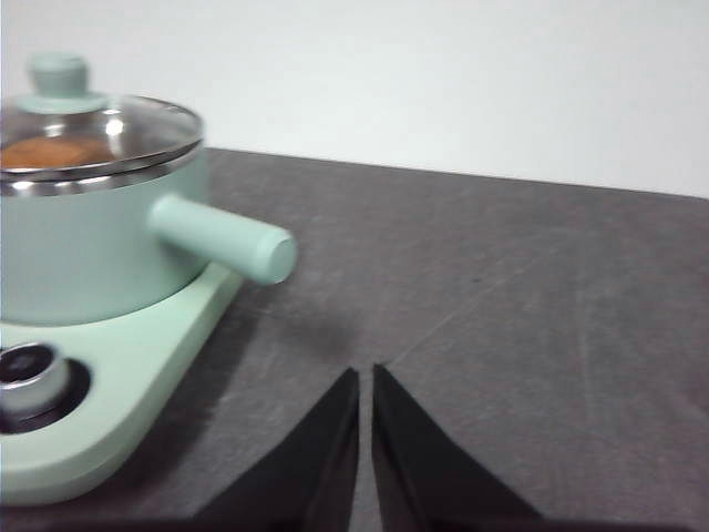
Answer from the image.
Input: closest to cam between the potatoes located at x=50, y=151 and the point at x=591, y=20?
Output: the potatoes located at x=50, y=151
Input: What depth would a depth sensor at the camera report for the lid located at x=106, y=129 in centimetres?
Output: 30 centimeters
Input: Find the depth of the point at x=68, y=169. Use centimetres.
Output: 25 centimeters
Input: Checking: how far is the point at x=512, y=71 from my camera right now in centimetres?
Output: 65 centimeters
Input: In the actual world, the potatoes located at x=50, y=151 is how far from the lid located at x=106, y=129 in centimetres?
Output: 3 centimeters
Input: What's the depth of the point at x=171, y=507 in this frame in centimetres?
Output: 26 centimeters
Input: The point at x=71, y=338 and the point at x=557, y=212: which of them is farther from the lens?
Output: the point at x=557, y=212
